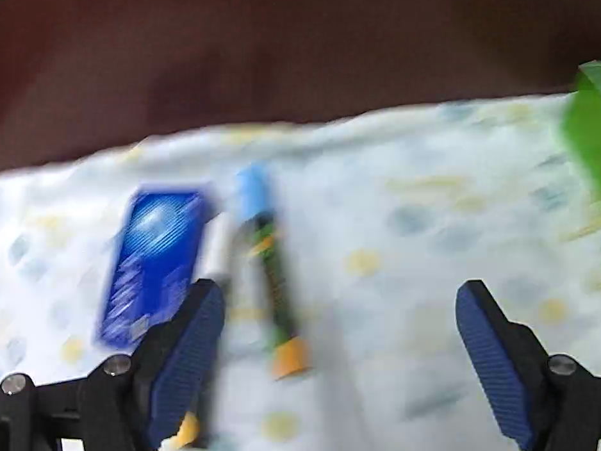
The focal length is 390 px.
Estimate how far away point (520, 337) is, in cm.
8.1
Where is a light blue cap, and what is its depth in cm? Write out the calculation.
Location: (252, 180)
Opposite edges: (248, 166), (257, 215)
Span in the image = √((257 − 248)² + (215 − 166)²) = 50 px
True span ≈ 3.4 cm
Depth = focal length × true span / span in the image = 390 × 3.4 / 50 = 26.5 cm
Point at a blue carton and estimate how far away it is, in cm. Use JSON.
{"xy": [152, 273], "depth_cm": 22.0}
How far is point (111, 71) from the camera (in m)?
0.196
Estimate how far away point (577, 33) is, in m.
0.241
